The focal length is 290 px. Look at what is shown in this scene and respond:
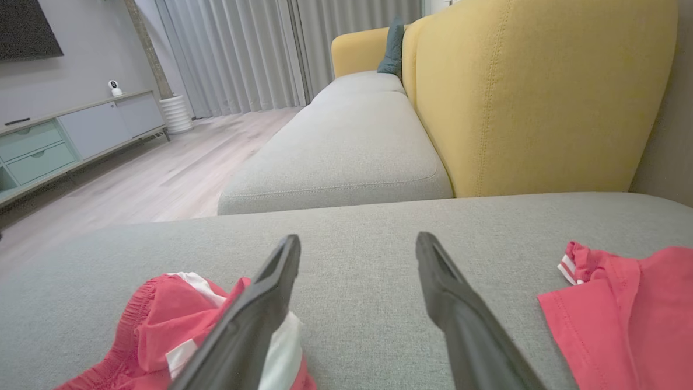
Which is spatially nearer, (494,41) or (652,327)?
(652,327)

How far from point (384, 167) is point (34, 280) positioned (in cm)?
64.3

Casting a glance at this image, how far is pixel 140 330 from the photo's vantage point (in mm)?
221

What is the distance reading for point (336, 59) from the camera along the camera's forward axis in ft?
9.173

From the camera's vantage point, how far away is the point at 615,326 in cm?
18.7

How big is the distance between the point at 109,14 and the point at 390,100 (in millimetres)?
3131

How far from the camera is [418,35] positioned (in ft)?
4.810

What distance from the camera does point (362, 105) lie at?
1247mm

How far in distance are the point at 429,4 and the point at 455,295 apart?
3.339m

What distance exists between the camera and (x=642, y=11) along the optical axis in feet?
1.302

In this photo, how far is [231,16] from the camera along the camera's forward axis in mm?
3481

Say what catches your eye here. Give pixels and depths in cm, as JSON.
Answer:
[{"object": "shorts", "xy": [155, 337], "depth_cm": 20.4}, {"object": "yellow sofa backrest", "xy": [535, 84], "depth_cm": 45.6}]

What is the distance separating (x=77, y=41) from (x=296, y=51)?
2.043 metres

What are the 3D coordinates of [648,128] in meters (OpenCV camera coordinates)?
(0.514, -0.115, 0.465)

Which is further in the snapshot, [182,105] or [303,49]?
[303,49]

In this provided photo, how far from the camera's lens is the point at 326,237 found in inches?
15.05

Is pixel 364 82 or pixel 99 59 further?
pixel 99 59

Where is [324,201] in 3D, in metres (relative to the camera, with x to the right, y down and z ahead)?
(-0.050, 0.014, 0.645)
